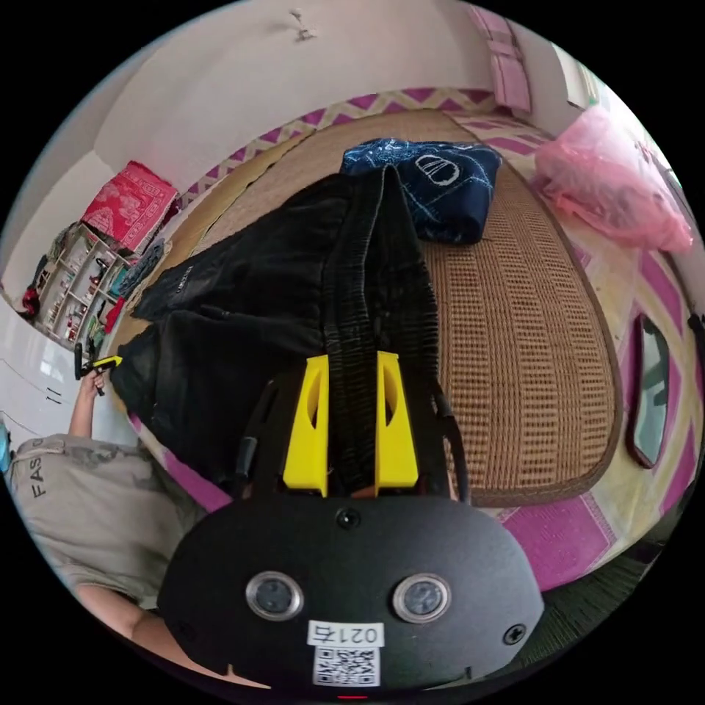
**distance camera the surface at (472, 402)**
9.7 in

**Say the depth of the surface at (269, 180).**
29.2 in

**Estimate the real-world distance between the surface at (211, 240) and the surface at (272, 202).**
11.0 in

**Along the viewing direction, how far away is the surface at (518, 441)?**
8.3 in

